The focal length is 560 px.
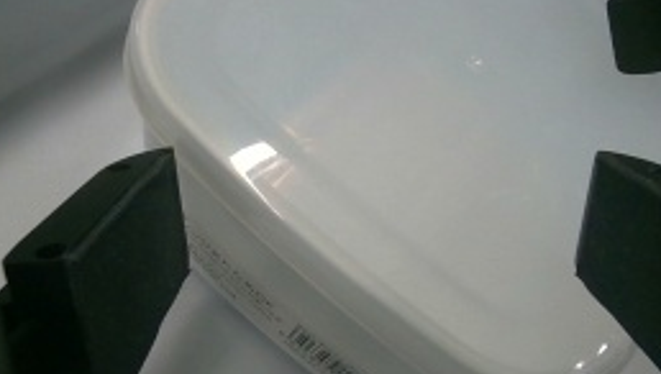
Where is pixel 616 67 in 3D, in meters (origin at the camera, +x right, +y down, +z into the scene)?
(0.072, -0.030, 0.139)

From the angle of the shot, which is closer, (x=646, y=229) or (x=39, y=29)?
(x=646, y=229)

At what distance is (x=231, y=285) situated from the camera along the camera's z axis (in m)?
0.13

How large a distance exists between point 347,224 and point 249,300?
0.05m

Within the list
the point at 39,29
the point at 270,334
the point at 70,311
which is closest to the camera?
the point at 70,311

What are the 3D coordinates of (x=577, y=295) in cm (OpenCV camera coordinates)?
(4.3, 1.9, 9.5)

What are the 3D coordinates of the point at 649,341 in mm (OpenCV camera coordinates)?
(47, 23, 80)

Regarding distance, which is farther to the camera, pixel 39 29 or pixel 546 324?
pixel 39 29

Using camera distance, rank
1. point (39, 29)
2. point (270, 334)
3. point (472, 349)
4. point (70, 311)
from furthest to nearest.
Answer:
1. point (39, 29)
2. point (270, 334)
3. point (472, 349)
4. point (70, 311)

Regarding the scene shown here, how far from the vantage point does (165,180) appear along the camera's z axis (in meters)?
0.09

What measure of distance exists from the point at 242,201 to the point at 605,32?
0.11 metres

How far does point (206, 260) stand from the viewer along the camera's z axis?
5.19 inches

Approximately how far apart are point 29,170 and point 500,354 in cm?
12.7

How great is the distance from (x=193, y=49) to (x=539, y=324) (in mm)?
79

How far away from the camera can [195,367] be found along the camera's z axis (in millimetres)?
137

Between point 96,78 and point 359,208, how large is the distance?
0.363ft

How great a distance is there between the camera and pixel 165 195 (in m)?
0.09

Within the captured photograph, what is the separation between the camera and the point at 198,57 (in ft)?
0.34

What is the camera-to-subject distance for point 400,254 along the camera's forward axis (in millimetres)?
95

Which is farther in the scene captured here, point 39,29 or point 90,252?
point 39,29

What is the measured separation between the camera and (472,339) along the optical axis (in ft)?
0.30

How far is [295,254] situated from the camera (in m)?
0.09
